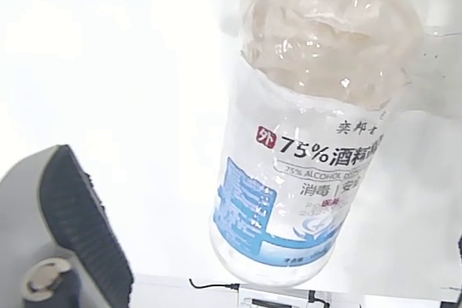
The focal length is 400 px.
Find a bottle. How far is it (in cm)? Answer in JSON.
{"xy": [330, 32], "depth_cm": 12.5}
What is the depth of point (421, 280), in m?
0.285
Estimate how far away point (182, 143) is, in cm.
22.9
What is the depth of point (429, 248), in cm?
26.1
